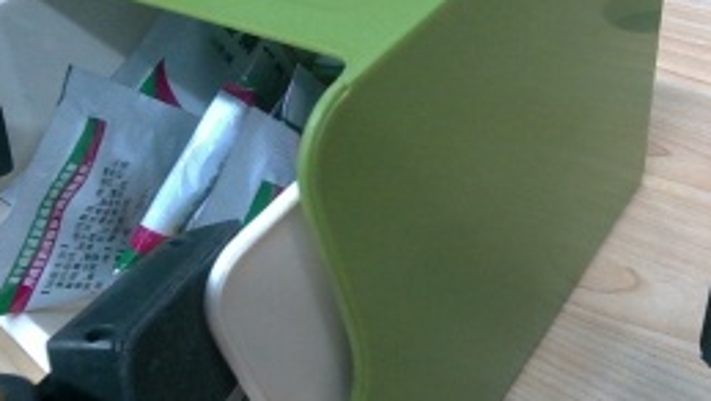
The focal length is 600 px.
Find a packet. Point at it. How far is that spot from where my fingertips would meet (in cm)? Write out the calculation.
Where the fingertips would meet: at (463, 265), depth ≈ 11.2 cm
Packet: at (116, 138), depth ≈ 15.9 cm
Ahead = object depth − fingertip depth = 15.9 − 11.2 = 4.7 cm
Right of the fingertips ≈ -8.9 cm
Down from the fingertips ≈ -3.1 cm
Distance = √(ahead² + right² + down²) = √(4.7² + (-8.9)² + (-3.1)²) = 10.5 cm
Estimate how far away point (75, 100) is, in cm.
15.1
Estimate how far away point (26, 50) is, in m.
0.16
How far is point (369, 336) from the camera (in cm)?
10.1
